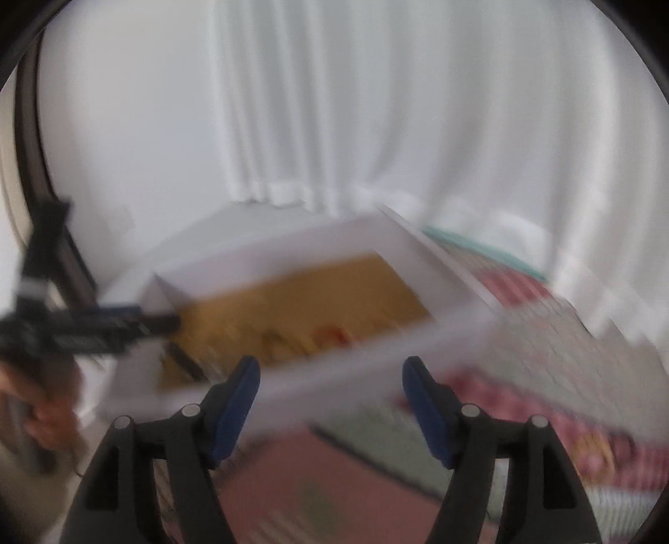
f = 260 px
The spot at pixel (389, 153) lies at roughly 51.1 cm from the camera.
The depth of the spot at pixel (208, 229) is 79.7 cm.
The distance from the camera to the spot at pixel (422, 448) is 22.8 cm.
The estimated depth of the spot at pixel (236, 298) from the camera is 46.2 cm.
